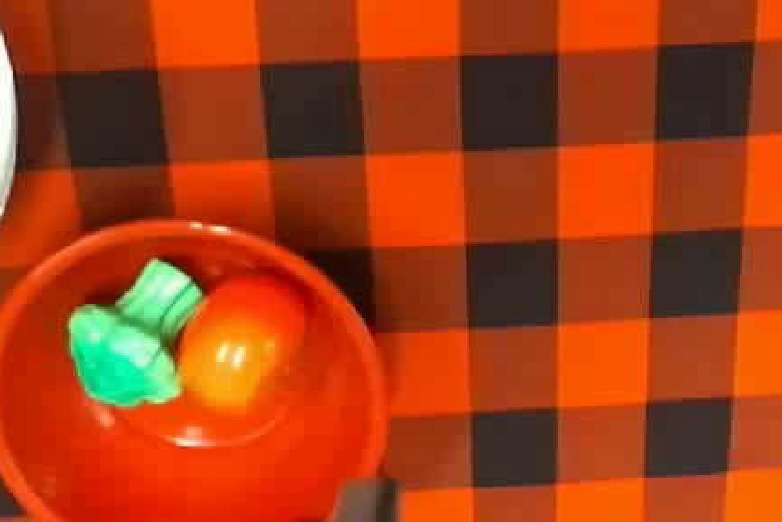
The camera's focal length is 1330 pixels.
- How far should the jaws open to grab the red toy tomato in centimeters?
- around 4.2 cm
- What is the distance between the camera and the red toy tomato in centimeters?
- around 53.1 cm
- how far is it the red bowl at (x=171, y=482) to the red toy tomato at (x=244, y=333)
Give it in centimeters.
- around 10.8 cm
